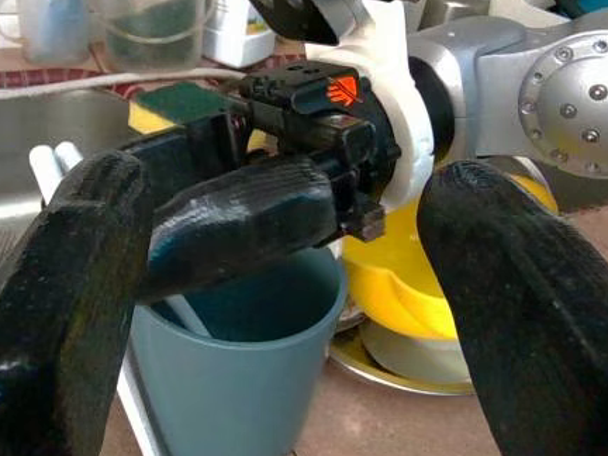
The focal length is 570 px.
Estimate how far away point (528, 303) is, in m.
0.068
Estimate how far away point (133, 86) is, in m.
0.555
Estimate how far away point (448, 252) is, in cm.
9.2
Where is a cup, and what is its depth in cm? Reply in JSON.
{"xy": [230, 393], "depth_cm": 20.2}
